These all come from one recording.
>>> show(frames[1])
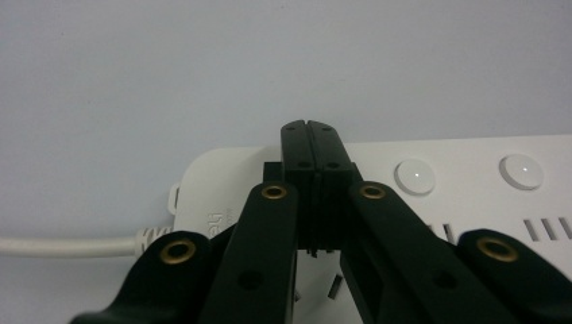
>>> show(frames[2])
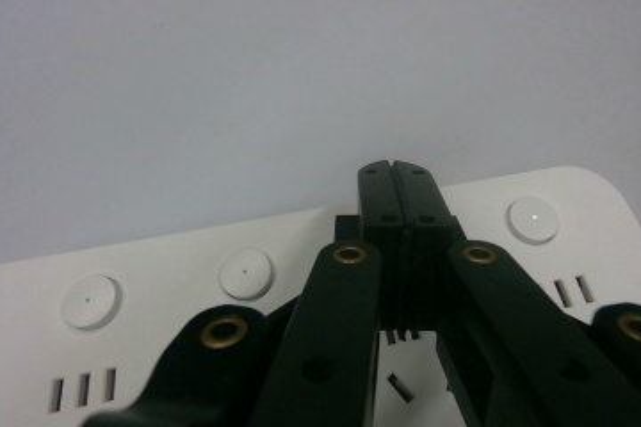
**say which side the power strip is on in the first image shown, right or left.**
right

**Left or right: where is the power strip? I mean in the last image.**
left

